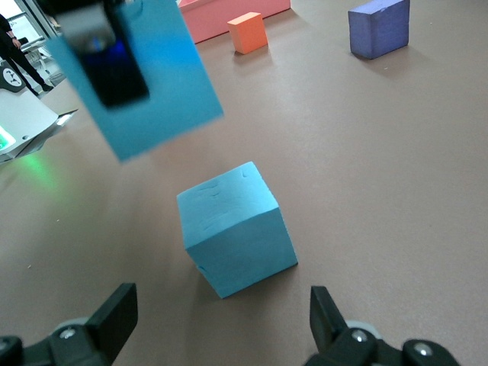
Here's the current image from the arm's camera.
The sky-blue block at (236,238) stays put while the pink block at (207,17) is moved to it. Is that move closer to the camera or farther from the camera?

closer

Is the width of the sky-blue block at (236,238) too great for fingers that open to 0.09 metres? Answer yes or no.

no

With the gripper fingers opening to 0.043 metres, is the orange block at (246,28) too wide to fit between them? Answer yes or no.

yes

If the pink block at (207,17) were slid to the sky-blue block at (236,238), which way would it move in the image, down or up?

down

depth relative to the camera, the sky-blue block at (236,238) vs the orange block at (246,28): farther or closer?

closer

If you start at the orange block at (246,28) and move toward the sky-blue block at (236,238) in the picture, do you go down or up?

down

